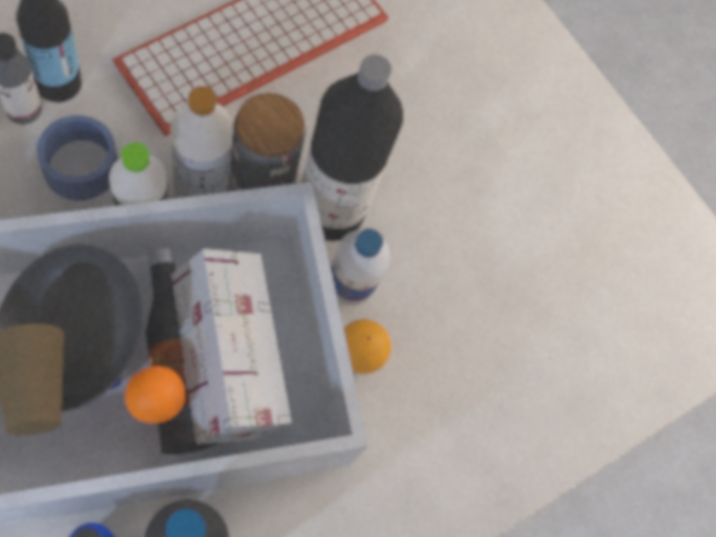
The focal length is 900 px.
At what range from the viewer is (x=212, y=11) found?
1205mm

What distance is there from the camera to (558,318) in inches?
44.72

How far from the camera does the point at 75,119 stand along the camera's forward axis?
3.525ft

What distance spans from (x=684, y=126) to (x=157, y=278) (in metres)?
1.419

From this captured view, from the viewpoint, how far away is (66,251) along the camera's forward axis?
0.958 meters

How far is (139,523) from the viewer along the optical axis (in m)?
0.961

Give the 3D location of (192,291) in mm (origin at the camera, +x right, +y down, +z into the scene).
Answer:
(-179, 25, 966)

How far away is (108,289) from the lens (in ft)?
3.161

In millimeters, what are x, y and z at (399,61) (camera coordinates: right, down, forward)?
(55, -283, 1241)

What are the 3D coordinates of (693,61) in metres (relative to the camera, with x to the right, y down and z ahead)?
(0.754, -0.469, 2.108)

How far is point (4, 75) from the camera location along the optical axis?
1.017m

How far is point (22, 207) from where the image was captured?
1.072 metres

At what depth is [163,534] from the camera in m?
0.746

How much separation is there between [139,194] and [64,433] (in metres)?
0.278
